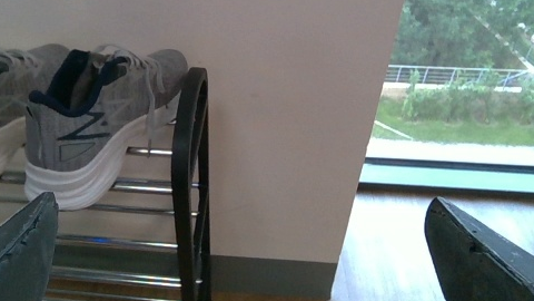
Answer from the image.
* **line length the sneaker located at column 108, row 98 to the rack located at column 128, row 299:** 23 in
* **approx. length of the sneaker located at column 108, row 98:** 7 in
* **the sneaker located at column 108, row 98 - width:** 4 in
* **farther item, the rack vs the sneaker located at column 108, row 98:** The rack
